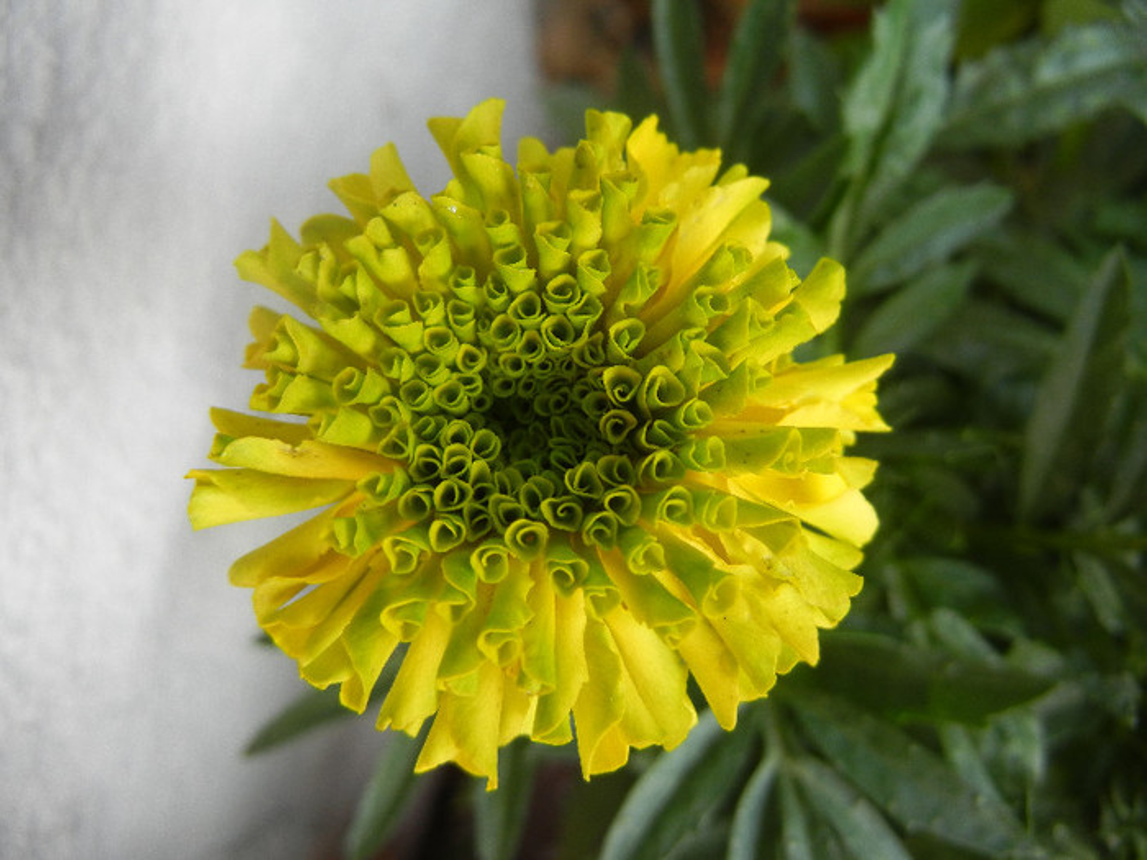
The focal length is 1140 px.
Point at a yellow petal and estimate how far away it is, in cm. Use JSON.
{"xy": [256, 495], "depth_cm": 9.3}
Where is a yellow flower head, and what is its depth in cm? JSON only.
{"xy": [549, 444], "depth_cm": 9.8}
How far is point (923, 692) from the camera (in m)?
0.122
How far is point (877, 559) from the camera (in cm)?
14.2
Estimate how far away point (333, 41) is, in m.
0.145
